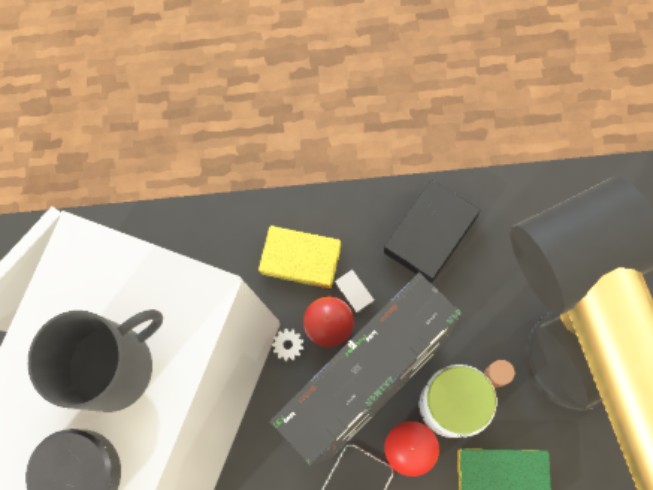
The depth at the mug at pixel (x=90, y=360) is 74.0 centimeters.
The depth at the sponge at pixel (x=301, y=257) is 102.1 centimeters.
The depth at the block at pixel (x=354, y=292) is 101.6 centimeters.
The depth at the spot at (x=310, y=172) is 201.0 centimeters.
The depth at the spot at (x=259, y=166) is 202.5 centimeters.
The depth at the spot at (x=197, y=280) is 75.7 centimeters.
